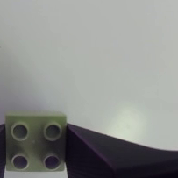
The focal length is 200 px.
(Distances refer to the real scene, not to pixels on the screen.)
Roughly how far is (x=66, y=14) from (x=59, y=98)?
0.060 meters

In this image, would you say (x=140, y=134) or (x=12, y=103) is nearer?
(x=12, y=103)

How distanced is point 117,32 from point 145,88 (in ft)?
0.158

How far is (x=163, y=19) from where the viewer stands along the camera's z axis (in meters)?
0.166

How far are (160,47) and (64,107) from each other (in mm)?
97

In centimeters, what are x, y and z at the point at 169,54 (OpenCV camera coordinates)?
(7.3, -2.8, 16.6)

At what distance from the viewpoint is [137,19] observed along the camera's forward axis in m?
0.156

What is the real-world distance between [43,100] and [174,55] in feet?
0.394

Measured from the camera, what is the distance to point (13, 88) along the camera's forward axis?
12.3 cm

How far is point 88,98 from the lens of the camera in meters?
0.140

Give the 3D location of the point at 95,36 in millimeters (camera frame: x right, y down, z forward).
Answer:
(6, -38, 143)

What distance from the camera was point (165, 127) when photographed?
0.532ft

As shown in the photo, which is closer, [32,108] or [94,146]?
[94,146]

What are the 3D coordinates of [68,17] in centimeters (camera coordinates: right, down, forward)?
(-1.4, -5.2, 13.7)

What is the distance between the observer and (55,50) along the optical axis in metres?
0.133

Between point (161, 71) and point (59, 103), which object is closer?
point (59, 103)

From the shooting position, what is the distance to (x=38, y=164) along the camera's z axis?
3.82 inches

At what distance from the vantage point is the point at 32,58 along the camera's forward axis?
0.420 ft

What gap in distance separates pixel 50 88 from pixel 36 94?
0.010 m

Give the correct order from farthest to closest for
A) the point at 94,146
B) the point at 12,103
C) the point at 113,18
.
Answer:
the point at 113,18 → the point at 12,103 → the point at 94,146

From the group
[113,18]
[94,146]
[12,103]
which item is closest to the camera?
[94,146]

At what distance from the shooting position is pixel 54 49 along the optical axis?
5.23 inches

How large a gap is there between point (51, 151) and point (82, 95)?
0.166ft
